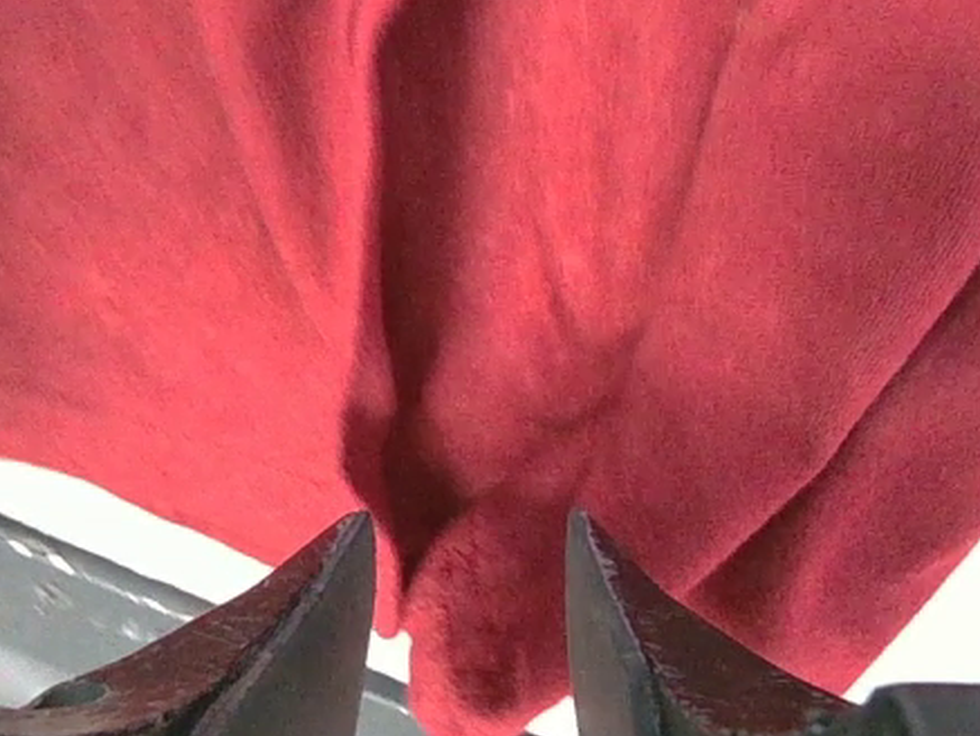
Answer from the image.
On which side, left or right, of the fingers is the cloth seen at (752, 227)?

right

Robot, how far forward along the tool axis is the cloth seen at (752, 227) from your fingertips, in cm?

3.0

